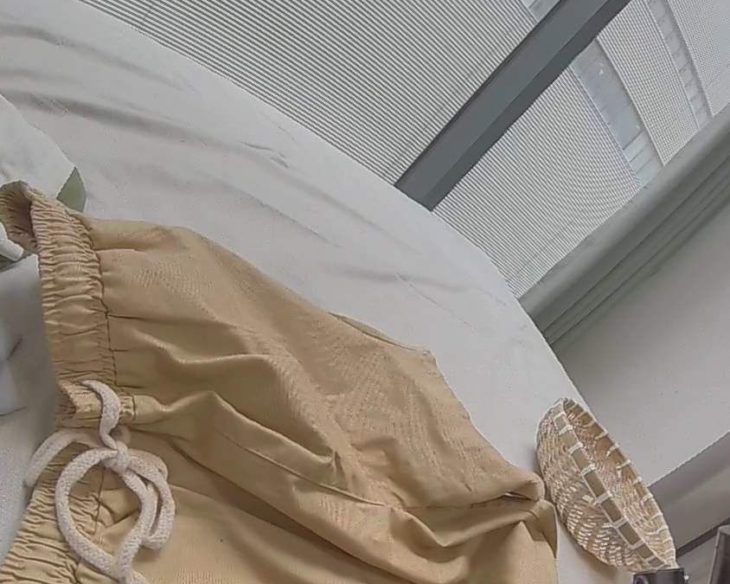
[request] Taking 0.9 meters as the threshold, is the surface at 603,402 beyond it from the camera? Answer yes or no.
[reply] Yes.
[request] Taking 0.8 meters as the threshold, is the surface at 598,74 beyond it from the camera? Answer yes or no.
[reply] Yes.
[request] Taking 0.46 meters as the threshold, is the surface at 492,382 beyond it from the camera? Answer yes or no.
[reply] Yes.
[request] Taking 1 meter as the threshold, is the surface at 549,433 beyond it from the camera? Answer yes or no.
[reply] No.
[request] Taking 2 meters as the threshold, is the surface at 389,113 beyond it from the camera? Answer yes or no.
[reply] No.
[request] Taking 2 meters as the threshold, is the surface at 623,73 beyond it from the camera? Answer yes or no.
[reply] No.
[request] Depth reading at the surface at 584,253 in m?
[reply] 1.72
